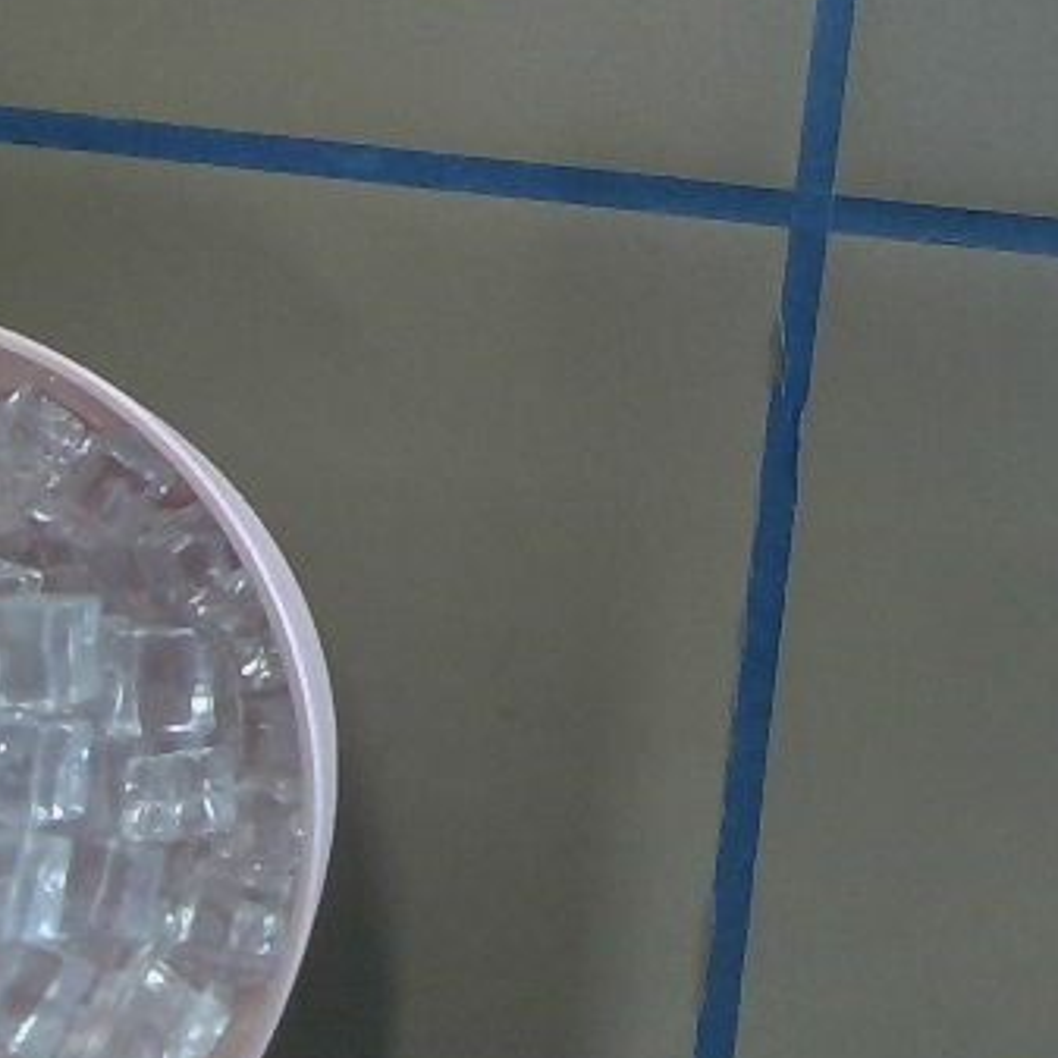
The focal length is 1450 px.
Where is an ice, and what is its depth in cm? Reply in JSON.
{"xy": [174, 792], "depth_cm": 32.6}
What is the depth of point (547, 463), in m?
0.38
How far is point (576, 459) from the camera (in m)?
0.38
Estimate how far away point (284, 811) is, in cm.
32.6
